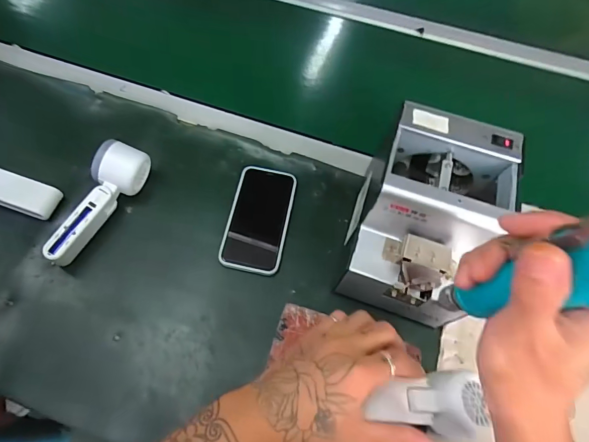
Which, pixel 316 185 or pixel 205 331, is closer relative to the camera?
pixel 205 331

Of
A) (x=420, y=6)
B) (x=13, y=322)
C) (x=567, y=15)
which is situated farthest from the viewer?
(x=420, y=6)

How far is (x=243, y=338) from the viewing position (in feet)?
1.409

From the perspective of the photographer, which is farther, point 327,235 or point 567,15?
point 567,15

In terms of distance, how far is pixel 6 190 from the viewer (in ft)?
1.478

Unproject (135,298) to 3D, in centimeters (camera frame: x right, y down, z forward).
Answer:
(-18.4, 8.9, 42.9)

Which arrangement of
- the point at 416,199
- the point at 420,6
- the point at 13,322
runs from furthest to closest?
the point at 420,6 → the point at 13,322 → the point at 416,199

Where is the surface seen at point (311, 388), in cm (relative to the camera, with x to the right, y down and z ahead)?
(1.3, 13.5, 31.1)

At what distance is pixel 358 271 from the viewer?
397mm

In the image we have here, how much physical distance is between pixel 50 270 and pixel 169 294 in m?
0.148

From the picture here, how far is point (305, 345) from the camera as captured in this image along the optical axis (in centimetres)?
35.2

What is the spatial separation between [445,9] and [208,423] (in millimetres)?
1170

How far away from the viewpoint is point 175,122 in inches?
21.89

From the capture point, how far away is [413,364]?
348 millimetres

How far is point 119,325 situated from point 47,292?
0.323 feet

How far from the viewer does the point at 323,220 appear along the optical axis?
1.675 ft

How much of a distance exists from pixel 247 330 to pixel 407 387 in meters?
0.173

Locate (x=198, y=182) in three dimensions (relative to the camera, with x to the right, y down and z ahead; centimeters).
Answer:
(-13.2, -5.2, 51.1)

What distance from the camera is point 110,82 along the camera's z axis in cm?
57.9

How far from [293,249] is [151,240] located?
0.178 metres

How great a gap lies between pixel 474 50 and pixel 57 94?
2.246 ft

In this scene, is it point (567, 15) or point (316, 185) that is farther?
point (567, 15)

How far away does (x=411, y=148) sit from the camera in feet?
1.391
